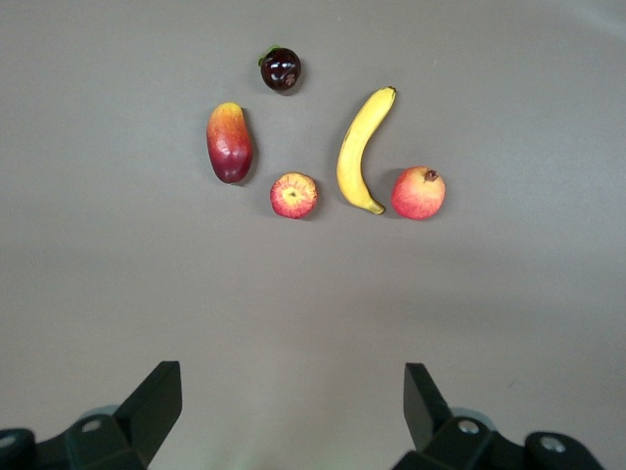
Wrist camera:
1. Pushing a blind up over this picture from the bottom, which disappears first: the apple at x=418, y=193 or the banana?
the apple
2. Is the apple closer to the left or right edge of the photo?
right
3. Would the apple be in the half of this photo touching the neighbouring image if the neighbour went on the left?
no
